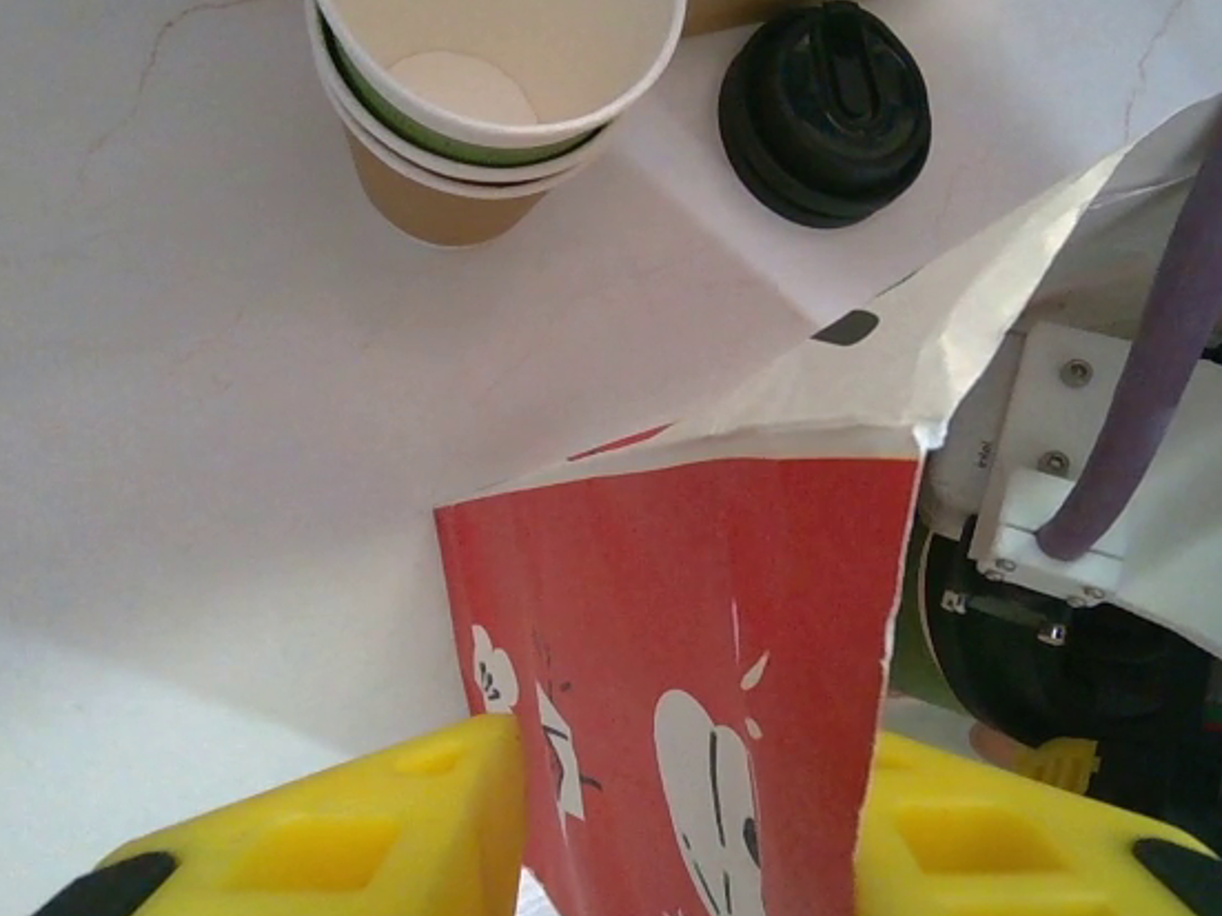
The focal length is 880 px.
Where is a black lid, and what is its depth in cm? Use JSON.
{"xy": [826, 123], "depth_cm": 33.9}
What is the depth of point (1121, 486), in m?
0.130
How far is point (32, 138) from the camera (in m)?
0.282
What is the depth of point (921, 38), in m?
0.396
